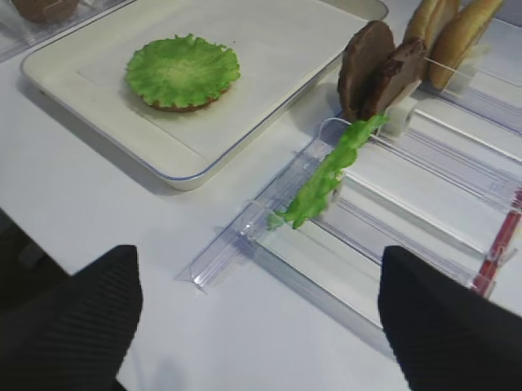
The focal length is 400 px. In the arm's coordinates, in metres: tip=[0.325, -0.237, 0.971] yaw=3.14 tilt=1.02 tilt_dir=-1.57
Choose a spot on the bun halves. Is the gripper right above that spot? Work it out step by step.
Bun halves: at (453, 28)
Going straight down, the gripper lands at: (260, 378)
Error right in the picture ≈ 0.178 m
Error up in the picture ≈ 0.287 m
Picture right, in the arm's axes = (cos(yaw), sin(yaw)) = (cos(3.14), sin(3.14)) = (-1.000, 0.002)
Picture up, in the arm's axes = (-sin(yaw), cos(yaw)) = (-0.002, -1.000)
Move = error right · picture right + error up · picture up = 0.178 · (-1.000, 0.002) + 0.287 · (-0.002, -1.000) = (-0.179, -0.287) m
New position = tip + move = (0.325, -0.237) + (-0.179, -0.287) = (0.146, -0.524) m
Length of the move = √((-0.179)² + (-0.287)²) = 0.338 m
Lined up (within 0.02 m)? 0.338 ≥ 0.02, so no
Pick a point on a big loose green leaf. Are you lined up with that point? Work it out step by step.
Big loose green leaf: at (326, 174)
Going straight down, the gripper lands at: (260, 378)
Error right in the picture ≈ 0.041 m
Error up in the picture ≈ 0.102 m
Picture right, in the arm's axes = (cos(yaw), sin(yaw)) = (cos(3.14), sin(3.14)) = (-1.000, 0.002)
Picture up, in the arm's axes = (-sin(yaw), cos(yaw)) = (-0.002, -1.000)
Move = error right · picture right + error up · picture up = 0.041 · (-1.000, 0.002) + 0.102 · (-0.002, -1.000) = (-0.041, -0.102) m
New position = tip + move = (0.325, -0.237) + (-0.041, -0.102) = (0.284, -0.339) m
Length of the move = √((-0.041)² + (-0.102)²) = 0.110 m
Lined up (within 0.02 m)? 0.110 ≥ 0.02, so no
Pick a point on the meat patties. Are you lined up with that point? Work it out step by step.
Meat patties: at (379, 68)
Going straight down, the gripper lands at: (260, 378)
Error right in the picture ≈ 0.096 m
Error up in the picture ≈ 0.218 m
Picture right, in the arm's axes = (cos(yaw), sin(yaw)) = (cos(3.14), sin(3.14)) = (-1.000, 0.002)
Picture up, in the arm's axes = (-sin(yaw), cos(yaw)) = (-0.002, -1.000)
Move = error right · picture right + error up · picture up = 0.096 · (-1.000, 0.002) + 0.218 · (-0.002, -1.000) = (-0.096, -0.218) m
New position = tip + move = (0.325, -0.237) + (-0.096, -0.218) = (0.229, -0.455) m
Length of the move = √((-0.096)² + (-0.218)²) = 0.238 m
Lined up (within 0.02 m)? 0.238 ≥ 0.02, so no
